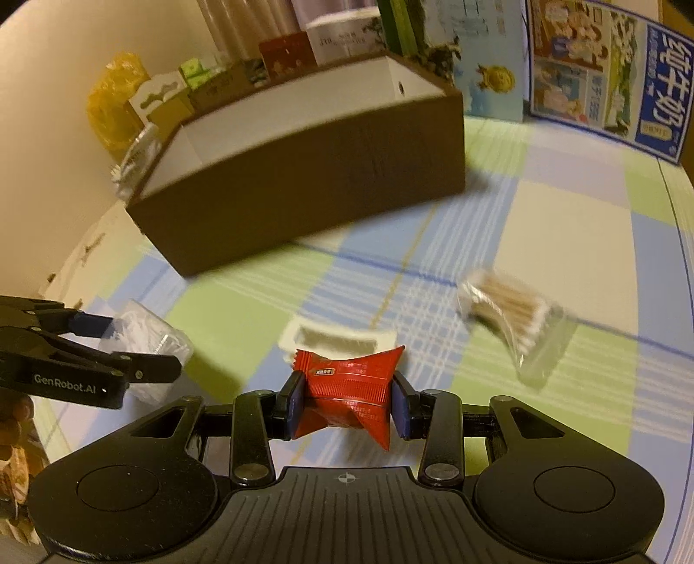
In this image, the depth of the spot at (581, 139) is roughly 13.6in.
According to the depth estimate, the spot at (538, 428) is 2.9in from the camera.
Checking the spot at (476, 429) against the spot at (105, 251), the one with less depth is the spot at (476, 429).
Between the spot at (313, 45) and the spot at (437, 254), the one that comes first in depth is the spot at (437, 254).
